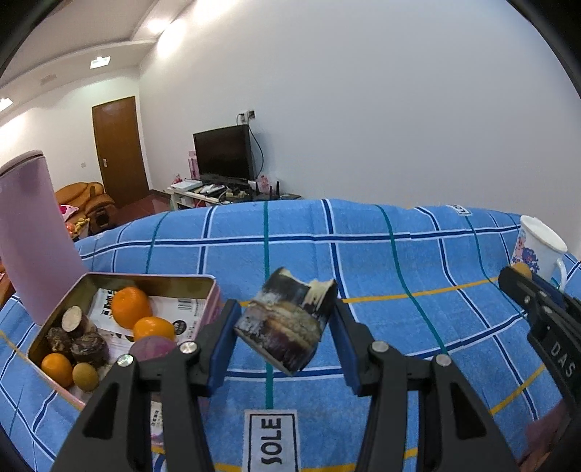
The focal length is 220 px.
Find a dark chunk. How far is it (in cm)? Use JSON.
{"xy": [287, 321], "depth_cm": 8.7}
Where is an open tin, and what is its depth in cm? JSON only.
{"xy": [153, 280], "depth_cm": 20.0}
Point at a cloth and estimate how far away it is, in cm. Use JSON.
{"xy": [381, 261], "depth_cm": 24.6}
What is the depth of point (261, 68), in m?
1.236
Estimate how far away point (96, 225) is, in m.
2.118
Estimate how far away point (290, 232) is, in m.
0.265
